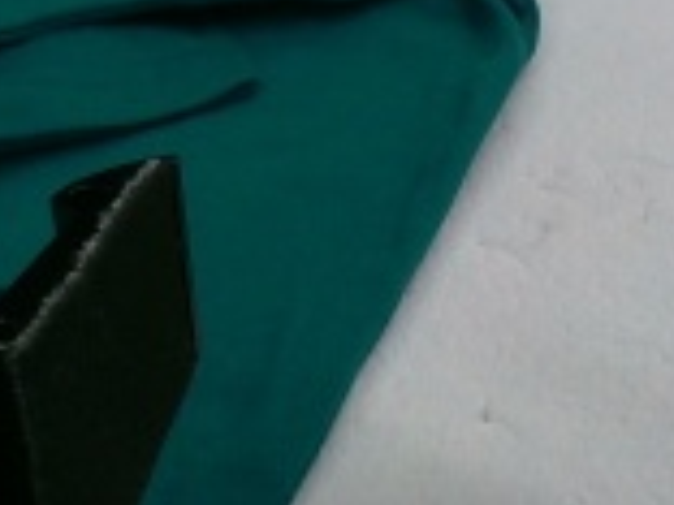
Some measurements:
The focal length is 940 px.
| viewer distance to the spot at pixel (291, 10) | 228 mm. |
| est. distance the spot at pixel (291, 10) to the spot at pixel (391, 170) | 62 mm. |
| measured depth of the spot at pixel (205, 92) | 208 mm. |
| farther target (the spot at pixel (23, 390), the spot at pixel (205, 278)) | The spot at pixel (205, 278). |
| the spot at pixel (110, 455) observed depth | 89 mm. |
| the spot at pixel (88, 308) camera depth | 87 mm. |
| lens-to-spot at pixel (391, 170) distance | 187 mm. |
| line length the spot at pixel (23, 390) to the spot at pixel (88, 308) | 13 mm. |
